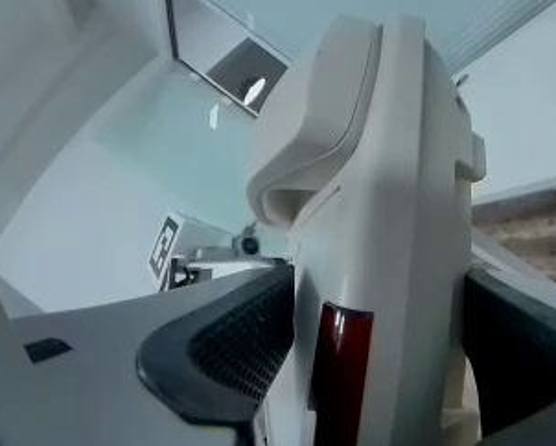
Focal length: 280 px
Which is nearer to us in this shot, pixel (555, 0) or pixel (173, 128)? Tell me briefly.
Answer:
Going with pixel (555, 0).
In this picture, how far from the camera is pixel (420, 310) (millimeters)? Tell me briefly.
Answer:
Close to 78 millimetres.
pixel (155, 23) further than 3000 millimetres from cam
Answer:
No.
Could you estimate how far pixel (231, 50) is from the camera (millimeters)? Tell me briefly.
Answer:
Approximately 2077 millimetres.
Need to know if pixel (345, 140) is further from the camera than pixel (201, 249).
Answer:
No.
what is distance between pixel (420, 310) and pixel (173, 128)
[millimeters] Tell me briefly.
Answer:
Best guess: 2178 millimetres.
